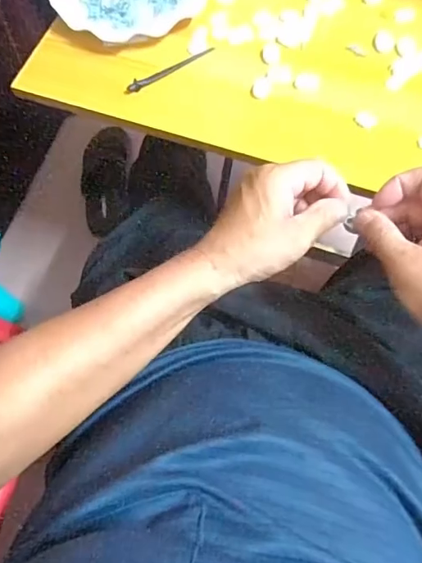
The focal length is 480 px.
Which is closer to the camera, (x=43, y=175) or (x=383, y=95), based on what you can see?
(x=383, y=95)

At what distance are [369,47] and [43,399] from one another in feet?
1.496

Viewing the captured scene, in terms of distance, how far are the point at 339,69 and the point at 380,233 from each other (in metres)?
0.222

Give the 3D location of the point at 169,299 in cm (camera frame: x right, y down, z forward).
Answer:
(-3.0, 1.3, 33.9)

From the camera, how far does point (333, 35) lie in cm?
50.2

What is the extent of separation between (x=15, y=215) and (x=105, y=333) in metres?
0.729

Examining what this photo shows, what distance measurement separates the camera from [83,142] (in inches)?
37.32

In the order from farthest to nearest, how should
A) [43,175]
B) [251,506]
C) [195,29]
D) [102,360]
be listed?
1. [43,175]
2. [195,29]
3. [102,360]
4. [251,506]

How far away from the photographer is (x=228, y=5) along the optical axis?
0.526m

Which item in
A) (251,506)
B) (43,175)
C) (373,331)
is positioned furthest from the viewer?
(43,175)

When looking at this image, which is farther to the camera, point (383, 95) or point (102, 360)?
point (383, 95)

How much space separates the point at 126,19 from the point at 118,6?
23 mm

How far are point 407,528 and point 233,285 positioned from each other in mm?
184

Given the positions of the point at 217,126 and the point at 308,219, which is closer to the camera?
the point at 308,219

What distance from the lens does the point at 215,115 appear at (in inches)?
18.90

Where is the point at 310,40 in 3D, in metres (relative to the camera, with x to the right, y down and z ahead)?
(0.105, -0.253, 0.502)

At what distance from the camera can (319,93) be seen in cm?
47.6

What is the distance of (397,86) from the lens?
18.66 inches

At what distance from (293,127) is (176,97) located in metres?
0.124

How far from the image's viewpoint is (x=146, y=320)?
1.097ft

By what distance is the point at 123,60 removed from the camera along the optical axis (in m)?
0.500

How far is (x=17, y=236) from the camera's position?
962 millimetres

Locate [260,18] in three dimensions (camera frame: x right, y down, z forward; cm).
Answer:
(5.4, -28.2, 51.2)
